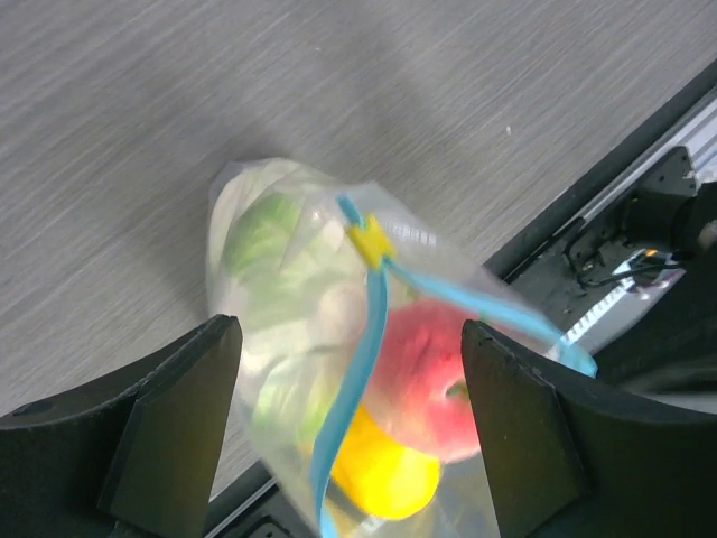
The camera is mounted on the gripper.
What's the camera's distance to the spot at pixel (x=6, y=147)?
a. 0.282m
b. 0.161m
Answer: a
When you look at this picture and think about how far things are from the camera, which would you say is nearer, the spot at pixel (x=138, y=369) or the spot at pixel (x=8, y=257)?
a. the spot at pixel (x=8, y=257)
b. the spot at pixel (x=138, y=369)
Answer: b
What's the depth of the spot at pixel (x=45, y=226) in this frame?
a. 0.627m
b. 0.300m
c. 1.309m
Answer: b
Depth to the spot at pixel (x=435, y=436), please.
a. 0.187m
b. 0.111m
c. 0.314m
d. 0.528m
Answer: a
